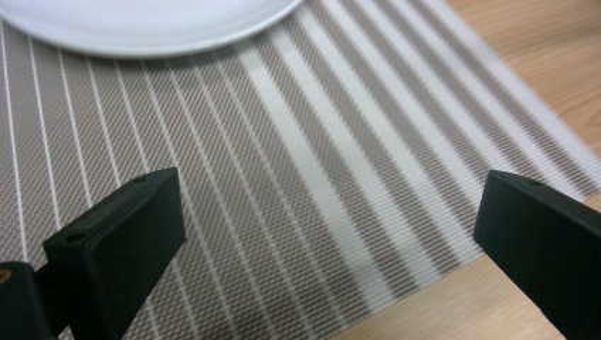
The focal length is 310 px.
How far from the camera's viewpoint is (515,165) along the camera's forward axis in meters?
0.157

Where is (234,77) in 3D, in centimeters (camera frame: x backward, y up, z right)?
(-16.9, 5.1, -3.6)

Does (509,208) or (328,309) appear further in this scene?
(328,309)

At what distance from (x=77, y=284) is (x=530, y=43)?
0.264 meters

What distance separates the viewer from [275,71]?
0.173 metres

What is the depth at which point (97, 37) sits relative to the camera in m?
0.157

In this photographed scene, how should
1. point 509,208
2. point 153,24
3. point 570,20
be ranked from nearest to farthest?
1. point 509,208
2. point 153,24
3. point 570,20

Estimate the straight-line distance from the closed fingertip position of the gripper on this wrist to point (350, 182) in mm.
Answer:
35

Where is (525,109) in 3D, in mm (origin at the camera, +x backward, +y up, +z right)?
(-174, 35, 128)

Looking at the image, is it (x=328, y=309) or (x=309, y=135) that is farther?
(x=309, y=135)

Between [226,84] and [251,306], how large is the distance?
11.2 cm

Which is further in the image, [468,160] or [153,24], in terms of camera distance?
[153,24]

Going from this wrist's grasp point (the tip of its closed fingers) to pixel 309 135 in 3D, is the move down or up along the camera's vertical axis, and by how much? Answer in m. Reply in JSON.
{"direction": "up", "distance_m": 0.025}

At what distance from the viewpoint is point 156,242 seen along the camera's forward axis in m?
0.075

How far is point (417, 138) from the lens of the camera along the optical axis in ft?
0.525

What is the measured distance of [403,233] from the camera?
0.447ft

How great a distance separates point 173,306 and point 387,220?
0.311 ft

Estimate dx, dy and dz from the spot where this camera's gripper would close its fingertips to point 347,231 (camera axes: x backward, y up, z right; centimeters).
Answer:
(-2.1, -1.9, 1.1)

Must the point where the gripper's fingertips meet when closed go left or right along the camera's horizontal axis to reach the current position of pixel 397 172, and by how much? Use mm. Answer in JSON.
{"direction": "right", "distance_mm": 38}

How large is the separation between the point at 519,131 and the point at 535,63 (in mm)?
60

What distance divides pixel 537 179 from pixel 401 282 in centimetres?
9.3

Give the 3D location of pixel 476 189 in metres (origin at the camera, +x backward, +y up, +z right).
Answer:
(-0.149, -0.009, 0.086)

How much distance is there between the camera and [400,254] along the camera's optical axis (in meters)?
0.132

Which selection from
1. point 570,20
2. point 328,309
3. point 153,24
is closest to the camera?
point 328,309

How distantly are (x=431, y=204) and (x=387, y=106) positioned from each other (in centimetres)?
5.8

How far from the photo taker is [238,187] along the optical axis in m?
0.140

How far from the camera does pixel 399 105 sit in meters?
0.169
